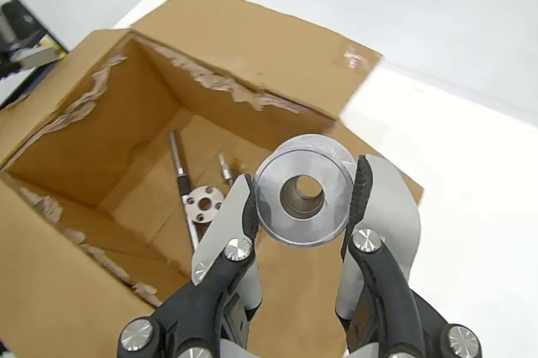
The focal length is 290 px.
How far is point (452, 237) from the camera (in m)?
0.392
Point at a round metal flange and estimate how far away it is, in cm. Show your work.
Position in the image: (204, 200)
Opposite edges: (192, 220), (213, 187)
Size in pixels = √((213 − 192)² + (220 − 187)²) = 39 px
Actual size ≈ 5.6 cm
Distance from the camera = focal length × actual size / size in pixels = 290 × 5.6 / 39 = 41.6 cm
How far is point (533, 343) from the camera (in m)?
0.335
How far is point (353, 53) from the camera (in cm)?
33.0
